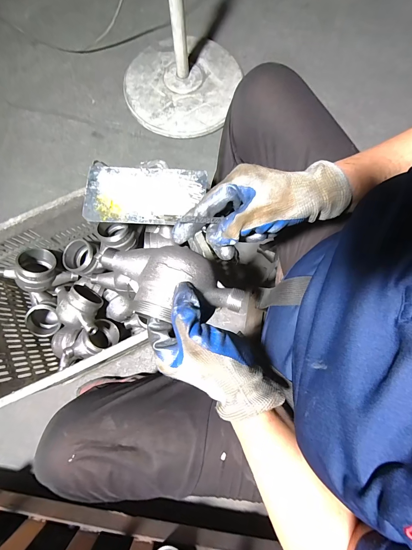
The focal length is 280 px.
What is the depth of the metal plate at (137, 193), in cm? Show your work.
Edge pixels: (86, 182), (205, 193)
True span ≈ 23.8 cm
Apparent span = sqrt((205 - 86)^2 + (193 - 182)^2) = 120 px
Depth = focal length * true span / apparent span = 280 * 23.8 / 120 = 55.5 cm
